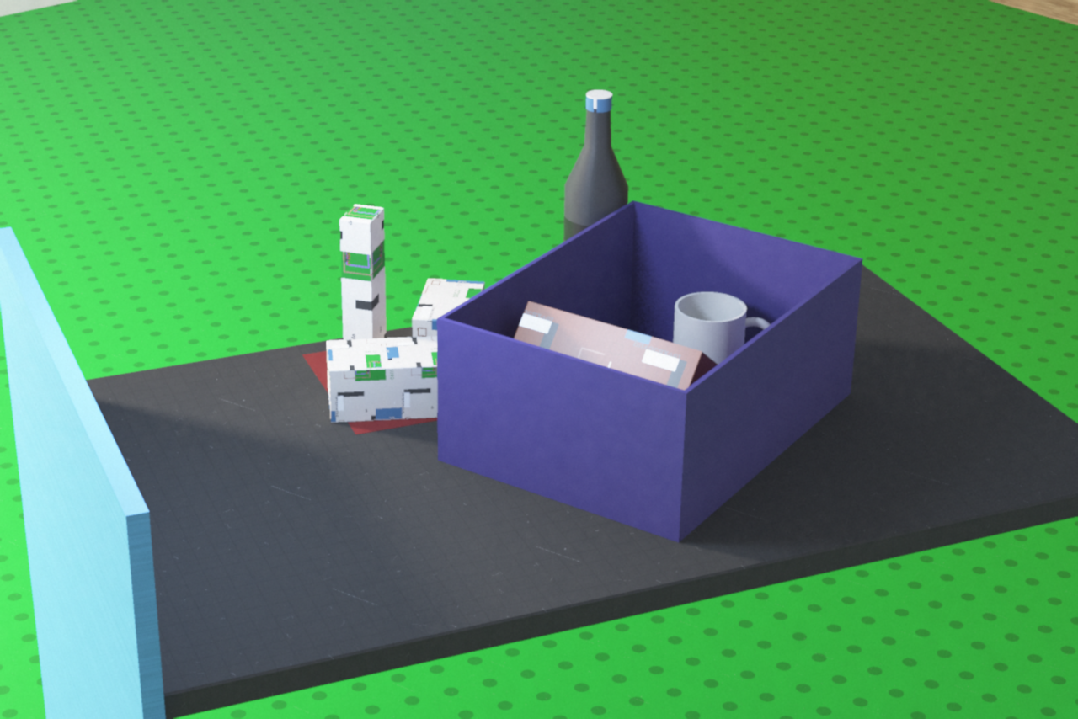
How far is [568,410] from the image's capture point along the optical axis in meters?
2.136

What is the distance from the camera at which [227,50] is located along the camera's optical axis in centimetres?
558.0

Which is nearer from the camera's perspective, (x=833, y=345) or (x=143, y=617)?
(x=143, y=617)

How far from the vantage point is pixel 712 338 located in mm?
2365

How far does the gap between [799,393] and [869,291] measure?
42.9cm

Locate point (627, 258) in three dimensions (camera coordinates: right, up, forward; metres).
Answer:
(0.106, 0.121, 2.506)

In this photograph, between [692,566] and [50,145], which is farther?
[50,145]

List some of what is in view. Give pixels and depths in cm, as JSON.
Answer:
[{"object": "box", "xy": [363, 273], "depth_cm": 236.7}]

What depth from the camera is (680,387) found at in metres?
2.167

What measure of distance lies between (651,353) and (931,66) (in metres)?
3.562

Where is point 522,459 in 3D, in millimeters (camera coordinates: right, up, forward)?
(-17, -105, 2195)

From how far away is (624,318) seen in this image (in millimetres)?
2538

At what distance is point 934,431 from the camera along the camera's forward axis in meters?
2.341

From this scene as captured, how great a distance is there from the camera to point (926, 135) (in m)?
5.074

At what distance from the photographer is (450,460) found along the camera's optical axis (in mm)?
2254

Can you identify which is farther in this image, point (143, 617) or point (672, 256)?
point (672, 256)

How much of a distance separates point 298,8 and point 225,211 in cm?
150.4

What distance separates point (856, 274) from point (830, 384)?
128 mm
